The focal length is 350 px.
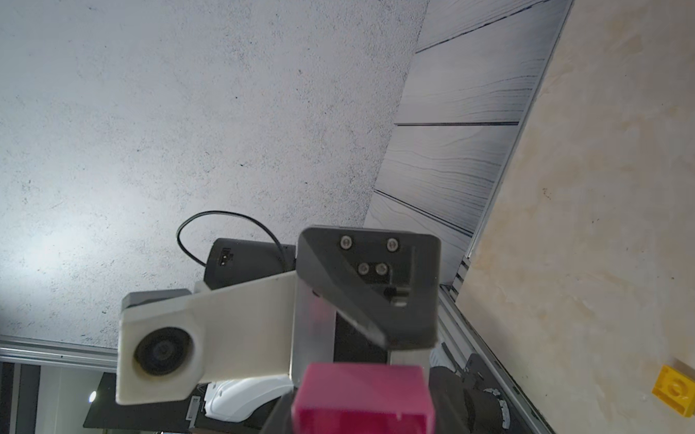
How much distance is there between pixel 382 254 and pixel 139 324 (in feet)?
0.330

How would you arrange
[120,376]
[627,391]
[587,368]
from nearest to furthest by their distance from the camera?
1. [120,376]
2. [627,391]
3. [587,368]

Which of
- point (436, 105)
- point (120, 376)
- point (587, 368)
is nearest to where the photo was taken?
point (120, 376)

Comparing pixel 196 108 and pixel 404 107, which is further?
pixel 404 107

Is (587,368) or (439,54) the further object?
(439,54)

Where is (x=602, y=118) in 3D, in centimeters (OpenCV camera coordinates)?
(35.8, -12.9, 46.2)

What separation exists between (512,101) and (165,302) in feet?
2.175

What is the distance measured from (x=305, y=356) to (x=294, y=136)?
0.517 metres

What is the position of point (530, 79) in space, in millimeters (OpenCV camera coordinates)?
(344, -240, 619)

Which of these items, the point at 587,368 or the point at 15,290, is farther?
the point at 15,290

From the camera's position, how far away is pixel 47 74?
0.550 m

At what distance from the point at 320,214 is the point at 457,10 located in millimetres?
428

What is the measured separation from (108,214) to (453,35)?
26.58 inches

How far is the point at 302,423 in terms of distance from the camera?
75 millimetres

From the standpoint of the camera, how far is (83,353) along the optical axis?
0.691 metres

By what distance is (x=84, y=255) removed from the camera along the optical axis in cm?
64.2

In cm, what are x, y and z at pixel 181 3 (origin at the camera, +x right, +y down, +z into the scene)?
(-25.7, -31.2, 54.4)

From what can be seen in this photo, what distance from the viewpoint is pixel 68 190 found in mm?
605

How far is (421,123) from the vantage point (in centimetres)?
65.2

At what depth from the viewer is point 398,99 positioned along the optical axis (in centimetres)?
63.3

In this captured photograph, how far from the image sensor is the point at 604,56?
47.9cm

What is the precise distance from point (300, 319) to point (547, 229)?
0.489 meters

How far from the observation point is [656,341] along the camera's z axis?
13.86 inches
